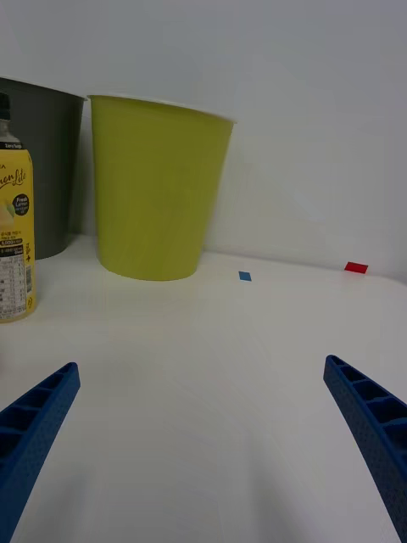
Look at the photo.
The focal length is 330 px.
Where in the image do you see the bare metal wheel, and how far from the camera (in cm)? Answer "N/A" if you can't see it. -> N/A
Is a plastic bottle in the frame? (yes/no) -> yes
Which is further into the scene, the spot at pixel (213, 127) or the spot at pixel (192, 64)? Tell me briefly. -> The spot at pixel (192, 64) is deeper.
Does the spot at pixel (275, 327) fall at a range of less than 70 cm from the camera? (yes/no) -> yes
